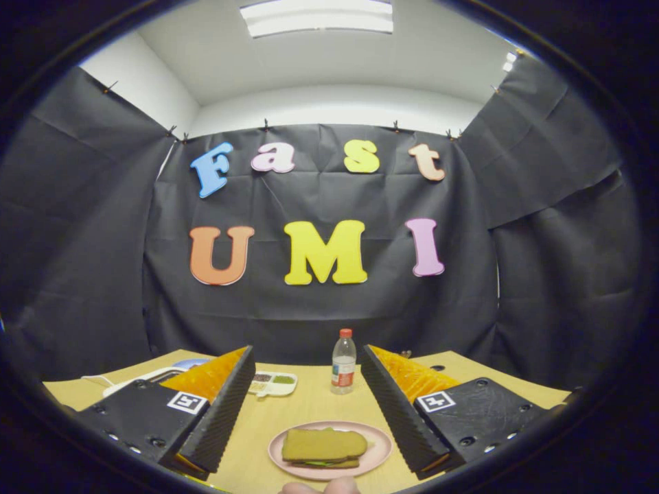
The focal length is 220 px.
Next, the distance between the small white tray @ (273, 383) and the wooden table @ (309, 405). [m] Round it.
That's roughly 0.16 metres.
From where the camera is, is the small white tray @ (273, 383) the more distant one compared to the wooden table @ (309, 405)? Return a boolean.
true
Is the camera closer to the spot at pixel (299, 376) than to the spot at pixel (195, 291)? Return a boolean.
true
From the viewpoint of this shot, is the spot at pixel (180, 246) under 0.51 metres away? Return a boolean.
false
Quick one: the spot at pixel (353, 347) nearer the lens than the spot at pixel (385, 178)? Return a boolean.
true
How far is the spot at pixel (318, 323) away from the spot at pixel (385, 178) in m? Round it.
About 0.87 metres.
